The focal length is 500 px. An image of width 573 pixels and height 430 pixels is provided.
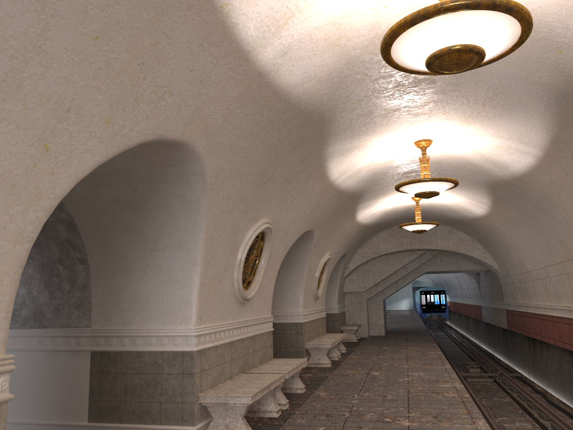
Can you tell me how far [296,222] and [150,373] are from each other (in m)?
3.93

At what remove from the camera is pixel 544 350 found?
13.0m

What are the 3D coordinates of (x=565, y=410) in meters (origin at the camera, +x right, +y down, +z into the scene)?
(5.88, 4.11, 10.54)

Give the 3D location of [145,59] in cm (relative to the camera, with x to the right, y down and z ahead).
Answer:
(-93, -102, 328)

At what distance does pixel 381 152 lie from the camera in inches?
333

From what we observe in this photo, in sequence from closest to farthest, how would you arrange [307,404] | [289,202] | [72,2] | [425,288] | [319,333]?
[72,2], [307,404], [289,202], [319,333], [425,288]

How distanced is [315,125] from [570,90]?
9.24ft

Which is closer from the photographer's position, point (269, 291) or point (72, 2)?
point (72, 2)

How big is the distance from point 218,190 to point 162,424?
2603 millimetres

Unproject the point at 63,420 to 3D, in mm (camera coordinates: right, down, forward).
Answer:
(-2547, 2344, 5723)

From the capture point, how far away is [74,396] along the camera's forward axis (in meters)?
5.74

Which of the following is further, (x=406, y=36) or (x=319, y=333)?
(x=319, y=333)

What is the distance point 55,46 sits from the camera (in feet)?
8.77

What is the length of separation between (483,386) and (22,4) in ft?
49.8

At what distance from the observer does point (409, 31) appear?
3303 millimetres

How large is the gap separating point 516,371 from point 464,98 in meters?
12.8

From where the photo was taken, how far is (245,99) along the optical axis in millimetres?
4603

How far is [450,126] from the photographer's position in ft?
24.6

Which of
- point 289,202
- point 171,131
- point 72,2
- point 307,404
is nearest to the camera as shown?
point 72,2

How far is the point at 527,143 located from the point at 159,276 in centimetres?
550

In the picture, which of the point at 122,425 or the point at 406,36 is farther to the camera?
the point at 122,425

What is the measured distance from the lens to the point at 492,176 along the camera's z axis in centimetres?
956

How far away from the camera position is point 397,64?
3.78 m
